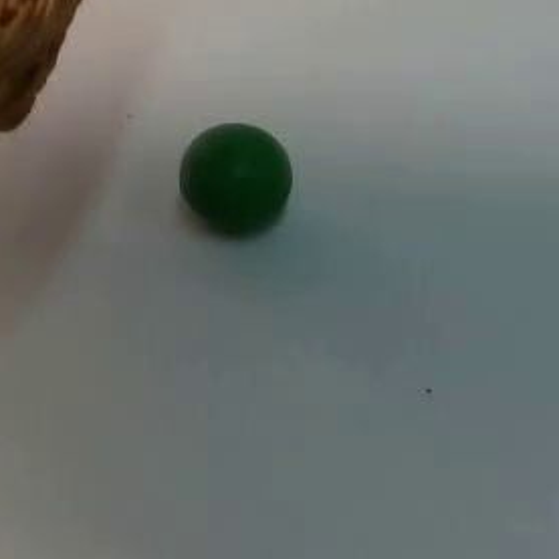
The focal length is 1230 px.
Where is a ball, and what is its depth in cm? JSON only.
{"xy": [237, 176], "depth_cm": 47.9}
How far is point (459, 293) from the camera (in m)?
0.49
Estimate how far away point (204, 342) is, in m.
0.47
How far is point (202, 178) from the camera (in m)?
0.48
